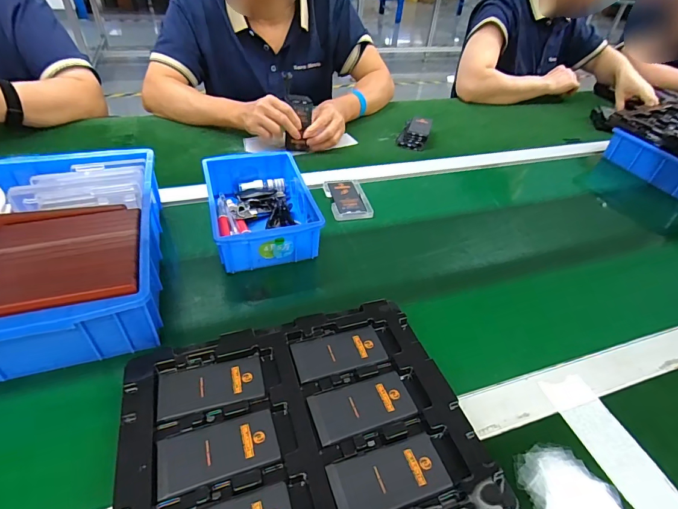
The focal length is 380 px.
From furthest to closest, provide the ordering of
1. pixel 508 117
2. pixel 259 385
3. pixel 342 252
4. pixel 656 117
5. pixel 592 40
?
pixel 592 40
pixel 508 117
pixel 656 117
pixel 342 252
pixel 259 385

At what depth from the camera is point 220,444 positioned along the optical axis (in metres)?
0.305

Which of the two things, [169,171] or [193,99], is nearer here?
[169,171]

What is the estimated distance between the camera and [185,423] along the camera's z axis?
1.034 ft

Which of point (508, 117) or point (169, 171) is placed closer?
point (169, 171)

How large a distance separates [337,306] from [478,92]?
0.852 meters

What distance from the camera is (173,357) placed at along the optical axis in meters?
0.357

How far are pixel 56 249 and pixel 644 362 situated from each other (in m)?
0.664

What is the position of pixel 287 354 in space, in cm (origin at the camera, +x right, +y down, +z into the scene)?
(-5.0, 9.7, 37.0)

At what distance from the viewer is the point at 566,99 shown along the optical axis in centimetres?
113.0

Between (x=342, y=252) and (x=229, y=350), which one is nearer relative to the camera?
(x=229, y=350)

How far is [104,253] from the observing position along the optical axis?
1.330ft

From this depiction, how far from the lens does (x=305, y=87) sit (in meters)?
0.978

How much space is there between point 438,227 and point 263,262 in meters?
0.293

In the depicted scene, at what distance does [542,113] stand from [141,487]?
3.996 ft

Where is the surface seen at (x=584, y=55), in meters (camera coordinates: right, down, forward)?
(0.789, -0.640, 1.223)

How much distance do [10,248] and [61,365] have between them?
13.4cm

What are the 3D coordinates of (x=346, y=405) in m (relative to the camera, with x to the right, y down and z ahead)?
(0.006, 0.133, 0.335)

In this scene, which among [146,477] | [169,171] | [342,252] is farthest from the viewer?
[169,171]

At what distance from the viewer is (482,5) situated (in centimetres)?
106.8

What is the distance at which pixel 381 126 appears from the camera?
88.6 cm

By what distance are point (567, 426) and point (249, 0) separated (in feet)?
3.215

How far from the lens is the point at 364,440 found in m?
0.313
